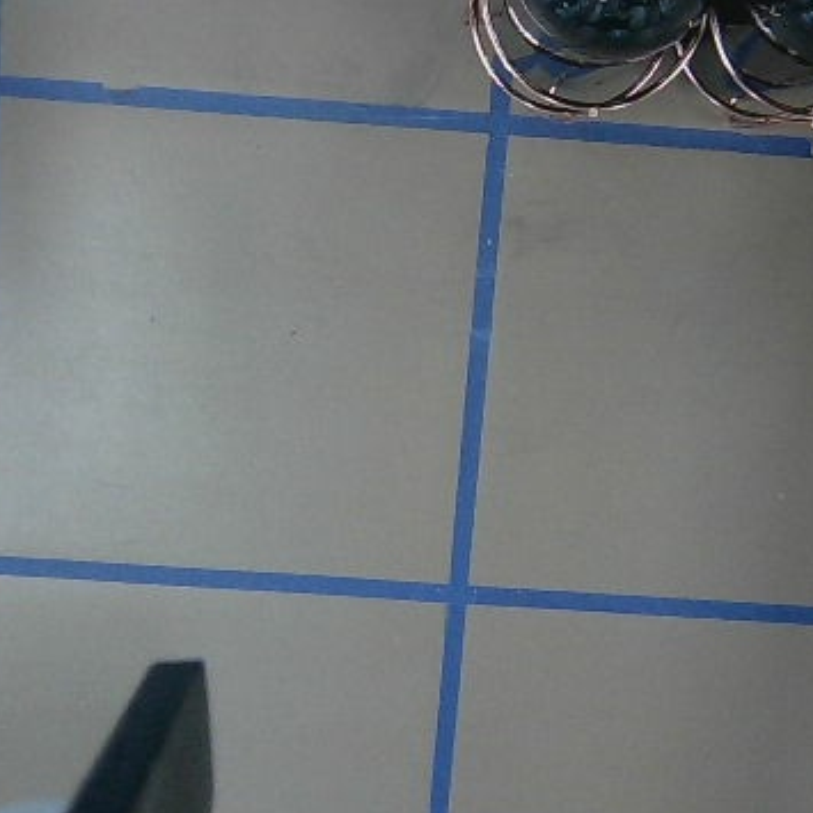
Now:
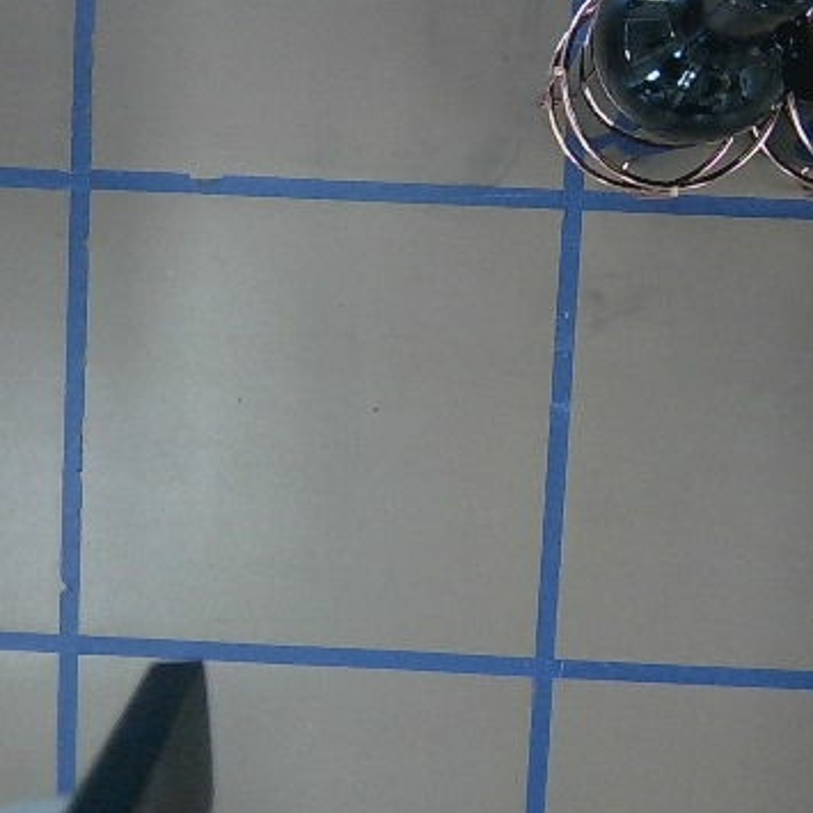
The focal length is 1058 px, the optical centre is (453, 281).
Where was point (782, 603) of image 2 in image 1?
[694, 534]
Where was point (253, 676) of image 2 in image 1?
[163, 599]
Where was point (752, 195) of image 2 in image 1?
[678, 125]
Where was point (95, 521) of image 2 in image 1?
[2, 439]
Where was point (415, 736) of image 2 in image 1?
[327, 659]
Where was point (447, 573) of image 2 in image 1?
[362, 499]
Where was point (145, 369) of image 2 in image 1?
[55, 286]
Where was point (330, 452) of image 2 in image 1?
[246, 375]
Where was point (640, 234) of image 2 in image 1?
[565, 162]
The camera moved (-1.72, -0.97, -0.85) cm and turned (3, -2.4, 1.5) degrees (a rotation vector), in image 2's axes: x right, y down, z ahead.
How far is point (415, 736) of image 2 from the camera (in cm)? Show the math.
Same point in image 1: (327, 659)
Lens distortion: small
Corrected for the turn = (327, 659) rotated by (-3, 2.4, -1.5) degrees = (380, 724)
Disparity in x = 380 − 415 = -35 px
Pixels from centre = 380 − 453 = -73 px
Depth = (focal length × move right − pixels from centre × move ahead) ÷ disparity = (1058 × (-1.72) − (-73) × (-0.85)) ÷ (-35) = (-1819.76 − 62.05) ÷ (-35) = -1881.81 ÷ (-35) = 53.8 cm
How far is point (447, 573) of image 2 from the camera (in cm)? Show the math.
Same point in image 1: (362, 499)
Lens distortion: small
Corrected for the turn = (362, 499) rotated by (-3, 2.4, -1.5) degrees = (412, 559)
Disparity in x = 412 − 447 = -35 px
Pixels from centre = 412 − 453 = -41 px
Depth = (focal length × move right − pixels from centre × move ahead) ÷ disparity = (1058 × (-1.72) − (-41) × (-0.85)) ÷ (-35) = (-1819.76 − 34.85) ÷ (-35) = -1854.61 ÷ (-35) = 53.0 cm
